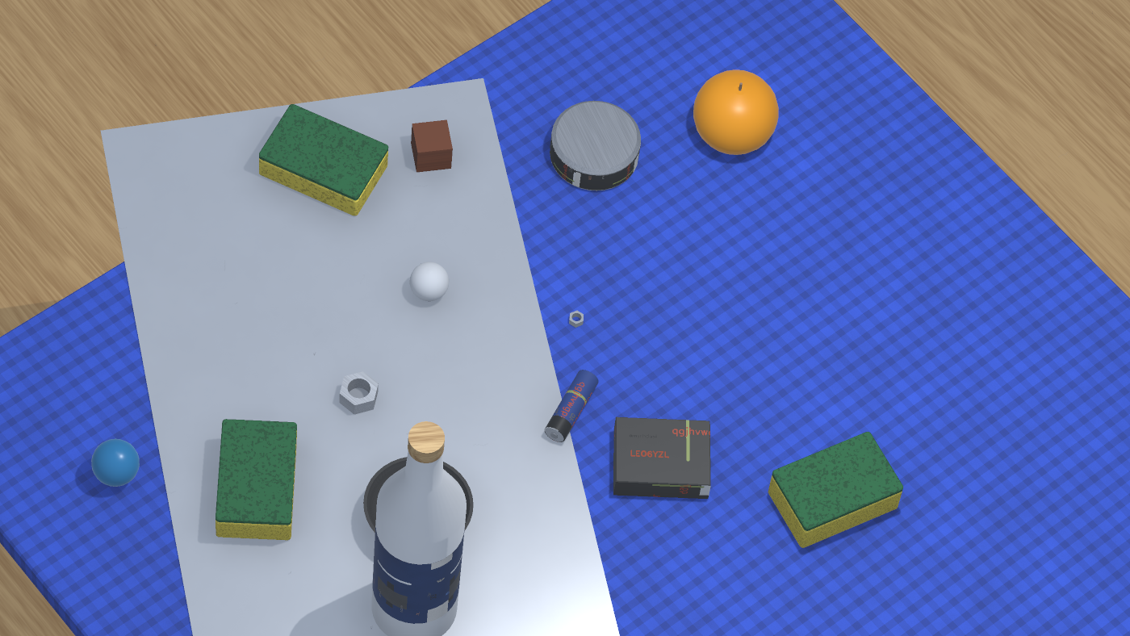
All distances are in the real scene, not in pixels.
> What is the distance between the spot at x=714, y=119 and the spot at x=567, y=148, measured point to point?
Roughly 14 cm.
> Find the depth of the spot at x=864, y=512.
Roughly 354 cm.
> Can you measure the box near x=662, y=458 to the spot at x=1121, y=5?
Roughly 133 cm.
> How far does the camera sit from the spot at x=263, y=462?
Roughly 351 cm.
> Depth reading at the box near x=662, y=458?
Roughly 355 cm.
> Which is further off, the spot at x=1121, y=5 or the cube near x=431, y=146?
The spot at x=1121, y=5.
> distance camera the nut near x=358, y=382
Roughly 359 cm.
